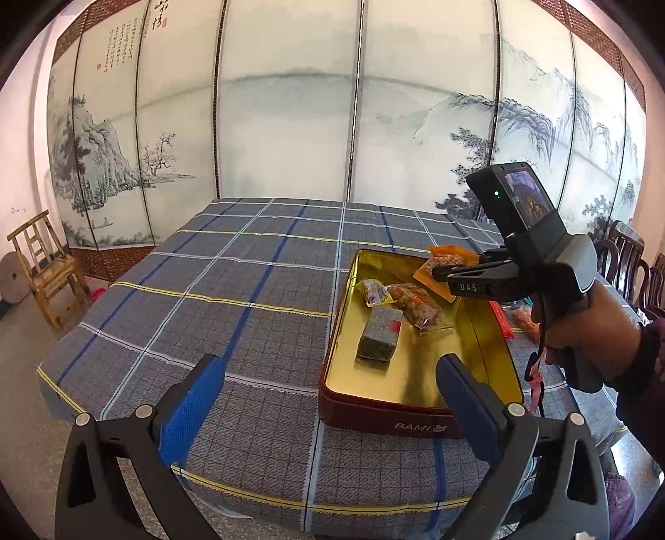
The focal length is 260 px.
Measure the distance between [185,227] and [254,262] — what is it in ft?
0.898

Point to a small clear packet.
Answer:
(374, 291)

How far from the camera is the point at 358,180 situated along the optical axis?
0.830 m

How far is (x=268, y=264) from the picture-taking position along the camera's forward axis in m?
0.402

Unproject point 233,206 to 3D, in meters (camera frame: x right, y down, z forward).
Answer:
(-0.276, -0.217, 0.666)

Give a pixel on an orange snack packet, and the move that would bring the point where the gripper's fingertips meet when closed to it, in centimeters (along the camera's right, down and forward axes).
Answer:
(447, 260), offset (13.4, -6.1, 14.3)

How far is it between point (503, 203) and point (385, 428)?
0.193m

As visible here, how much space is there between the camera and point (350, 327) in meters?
0.294

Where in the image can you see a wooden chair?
(45, 270)

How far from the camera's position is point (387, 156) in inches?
30.43

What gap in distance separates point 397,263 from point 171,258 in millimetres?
393

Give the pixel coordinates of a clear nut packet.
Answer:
[418,305]

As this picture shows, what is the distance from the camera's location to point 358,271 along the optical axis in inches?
14.63

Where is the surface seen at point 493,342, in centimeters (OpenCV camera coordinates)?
(17.8, 6.5, 23.4)

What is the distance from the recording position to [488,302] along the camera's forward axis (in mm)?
268

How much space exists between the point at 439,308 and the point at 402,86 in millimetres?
751

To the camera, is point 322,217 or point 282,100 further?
point 282,100

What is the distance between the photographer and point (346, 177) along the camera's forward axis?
82.8cm

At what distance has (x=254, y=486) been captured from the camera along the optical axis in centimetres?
13.9

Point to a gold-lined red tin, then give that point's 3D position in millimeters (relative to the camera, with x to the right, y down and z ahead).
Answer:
(420, 409), at (63, 90, 158)

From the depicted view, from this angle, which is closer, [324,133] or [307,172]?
[324,133]

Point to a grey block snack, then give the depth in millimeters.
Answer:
(380, 335), 248 millimeters

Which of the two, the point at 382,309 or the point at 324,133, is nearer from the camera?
the point at 382,309
